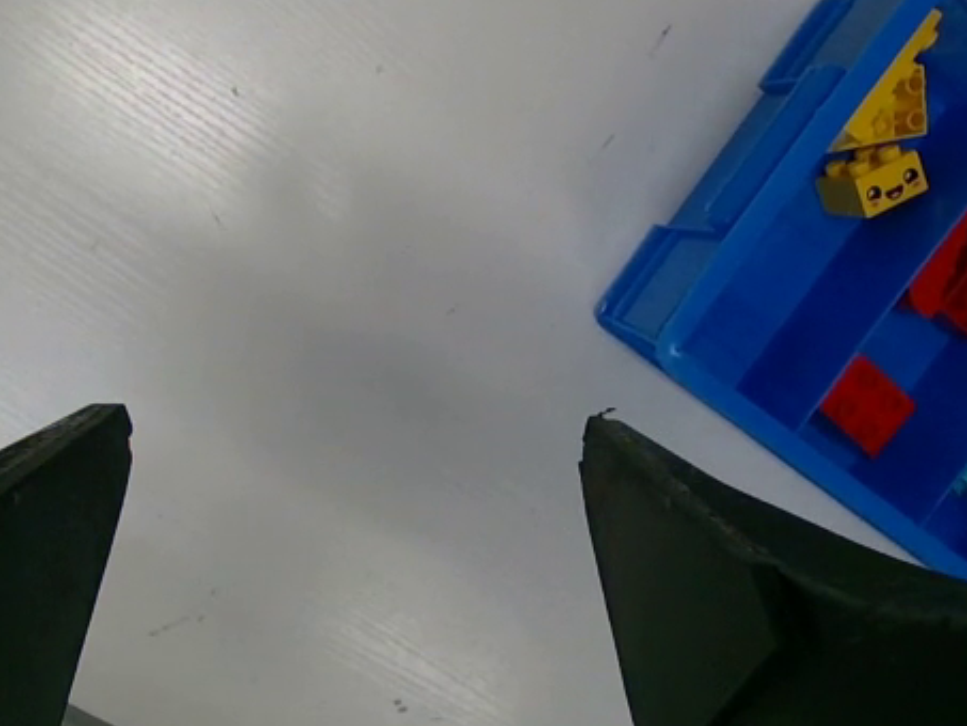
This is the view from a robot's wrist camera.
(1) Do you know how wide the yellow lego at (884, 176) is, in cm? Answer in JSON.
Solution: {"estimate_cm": 3.0}
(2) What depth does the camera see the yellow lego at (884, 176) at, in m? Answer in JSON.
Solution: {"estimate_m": 0.375}
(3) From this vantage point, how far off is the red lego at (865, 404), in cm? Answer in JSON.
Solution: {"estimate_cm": 38.7}
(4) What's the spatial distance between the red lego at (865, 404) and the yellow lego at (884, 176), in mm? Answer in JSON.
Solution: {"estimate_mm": 105}
